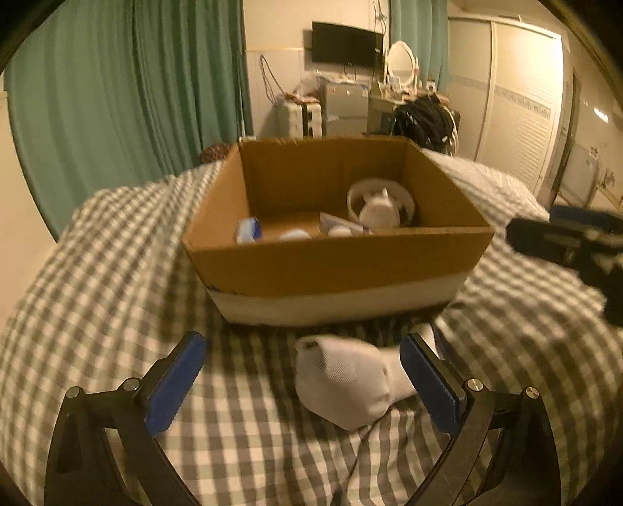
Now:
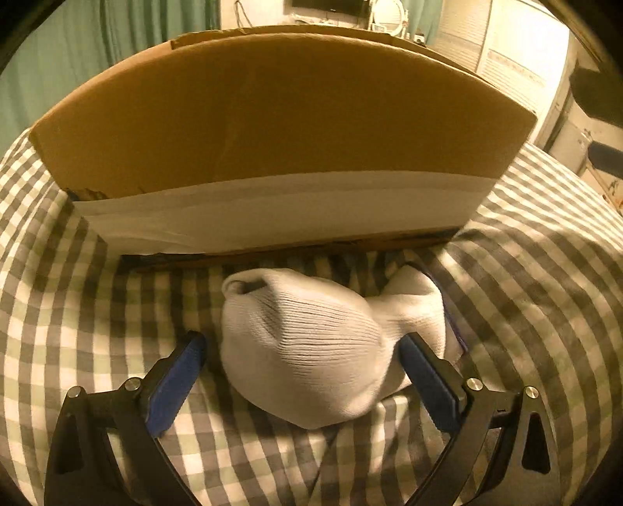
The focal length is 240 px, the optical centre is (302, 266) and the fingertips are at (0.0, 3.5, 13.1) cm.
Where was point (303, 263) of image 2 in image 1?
[347, 329]
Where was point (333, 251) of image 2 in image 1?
[367, 321]
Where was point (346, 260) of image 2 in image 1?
[375, 326]
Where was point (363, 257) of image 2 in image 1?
[387, 323]
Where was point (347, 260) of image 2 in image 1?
[376, 326]
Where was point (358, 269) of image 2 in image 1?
[383, 330]
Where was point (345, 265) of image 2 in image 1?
[375, 328]
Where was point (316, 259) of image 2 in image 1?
[356, 326]
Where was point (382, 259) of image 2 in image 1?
[398, 324]
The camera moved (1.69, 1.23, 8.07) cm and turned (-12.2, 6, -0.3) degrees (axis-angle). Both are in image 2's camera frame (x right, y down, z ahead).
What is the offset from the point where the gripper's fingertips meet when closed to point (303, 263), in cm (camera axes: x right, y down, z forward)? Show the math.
Same point in image 1: (347, 329)
Lens distortion: too large to triangulate
Depth by eye ~ 13.6 cm
Right of the camera = (x - centre x) * depth / focal length = (303 - 302) * 13.6 / 240 = 0.1 cm
Down from the camera = (y - centre y) * depth / focal length = (263 - 266) * 13.6 / 240 = -0.2 cm
Offset = (right, down, depth) - fingertips = (0.1, -0.2, 13.6) - (0.0, 3.5, 13.1) = (0.1, -3.7, 0.5) cm
Is that point where the fingertips would close? no
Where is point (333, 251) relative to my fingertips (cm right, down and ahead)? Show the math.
Same point in image 1: (367, 321)
Lens distortion: too large to triangulate
Depth by eye ~ 13.7 cm
Right of the camera = (x - centre x) * depth / focal length = (333 - 302) * 13.7 / 240 = 1.8 cm
Down from the camera = (y - centre y) * depth / focal length = (251 - 266) * 13.7 / 240 = -0.9 cm
Offset = (right, down, depth) - fingertips = (1.8, -0.9, 13.7) - (0.0, 3.5, 13.1) = (1.8, -4.4, 0.6) cm
Is that point where the fingertips would close? no
